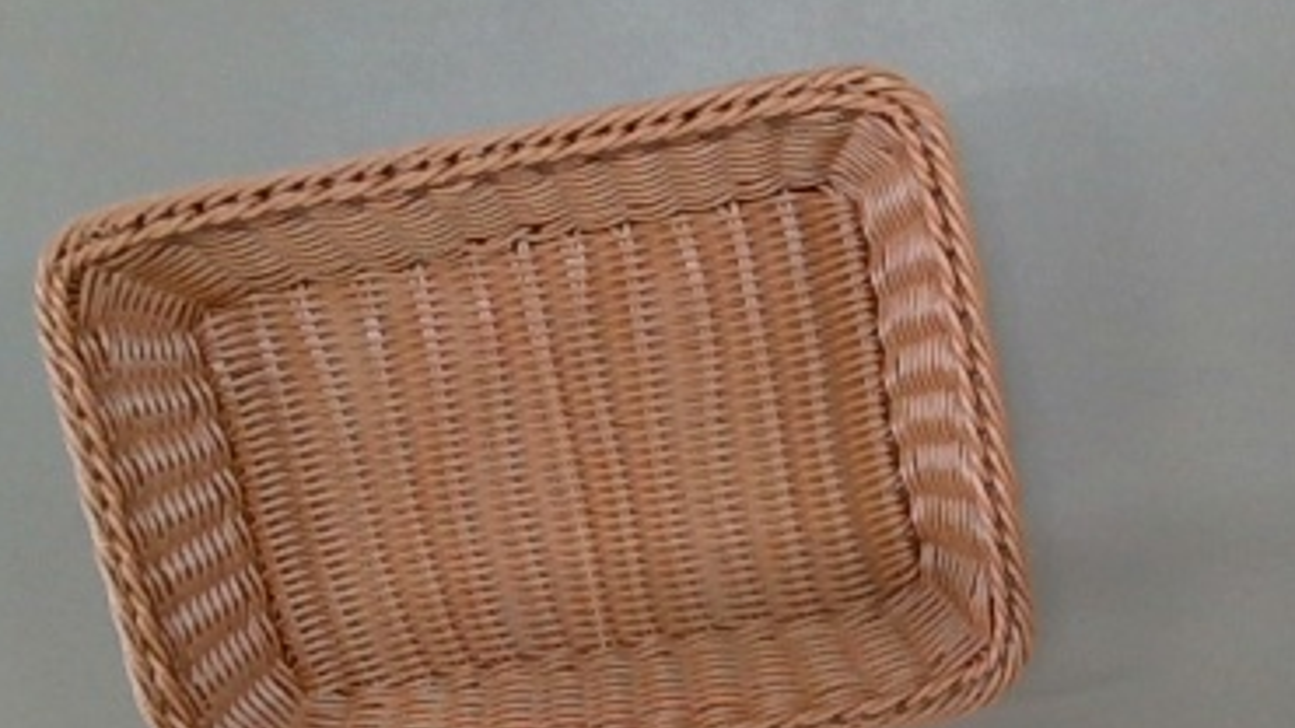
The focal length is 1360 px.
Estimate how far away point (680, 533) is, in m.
0.57
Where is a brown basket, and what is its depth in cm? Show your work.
Pixel: (561, 449)
Opposite edges: (100, 543), (993, 372)
Apparent size = √((993 - 100)² + (543 - 372)²) = 909 px
Physical size ≈ 34.3 cm
Depth = focal length · physical size / apparent size = 1360 · 34.3 / 909 = 51.3 cm
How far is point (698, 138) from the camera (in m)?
0.49
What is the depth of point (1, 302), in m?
0.56
